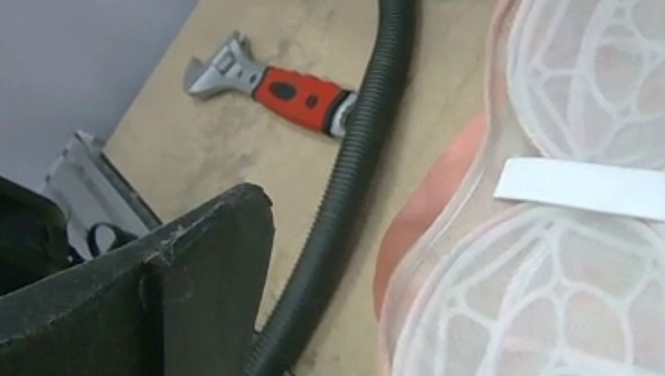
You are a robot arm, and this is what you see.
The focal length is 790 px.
Query: Let me know the depth of the surface at 35,163. Give it in cm. Don't use digits.
Result: eighty-three centimetres
Query: How much distance separates the camera from the surface at 331,169? Give it in cm. Don't use digits.
Result: fifty-three centimetres
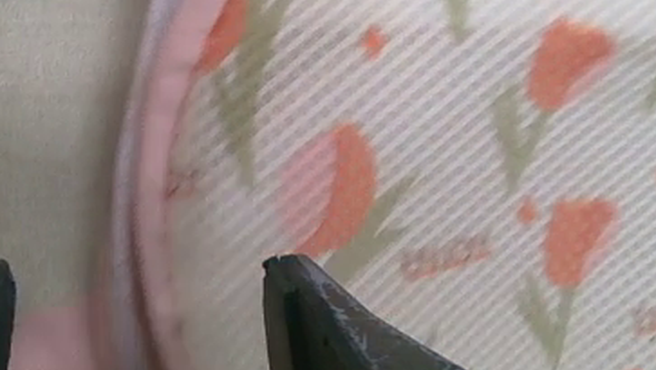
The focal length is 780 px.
Query: Let me know the depth of the surface at 299,165. Give it in cm. Don't use digits.
Result: seventeen centimetres
Query: How much distance separates the camera from the surface at 584,165? Give it in cm. Don't use digits.
Result: nineteen centimetres
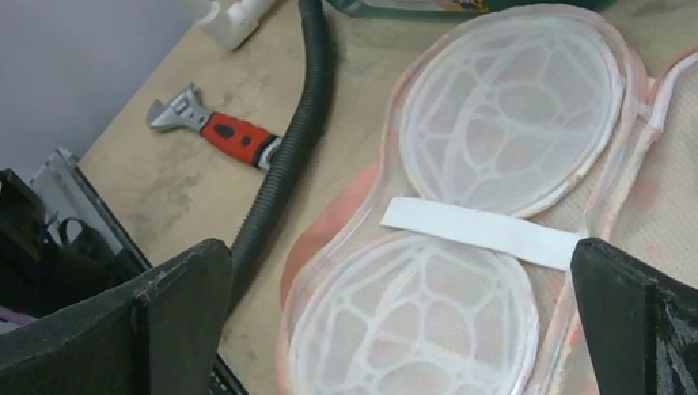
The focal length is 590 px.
Query: Let me know the depth of the surface at 406,207. Give it in cm. Don't use digits.
Result: forty centimetres
Query: How much distance separates the camera from the surface at 144,21? Give it in cm. Don't use digits.
Result: seventy-six centimetres
